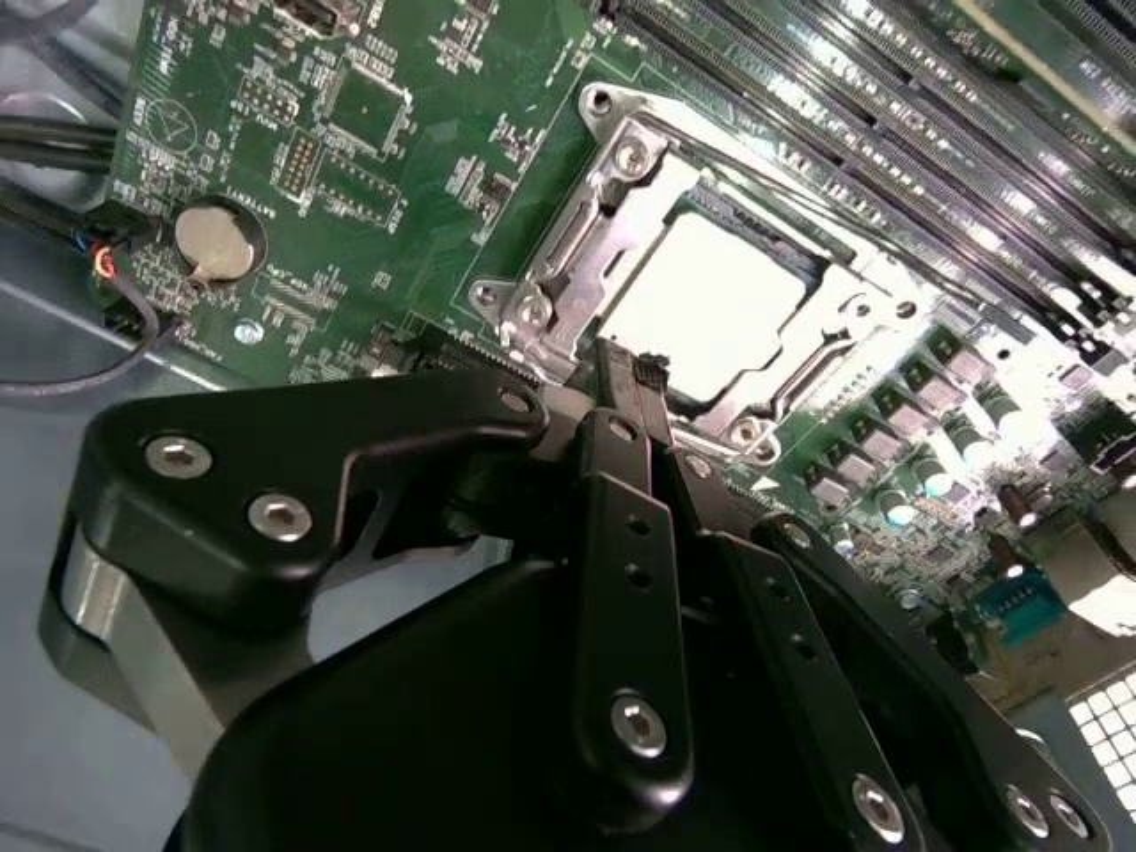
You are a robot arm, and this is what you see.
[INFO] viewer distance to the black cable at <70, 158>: 18 cm.
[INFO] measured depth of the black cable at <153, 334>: 18 cm.
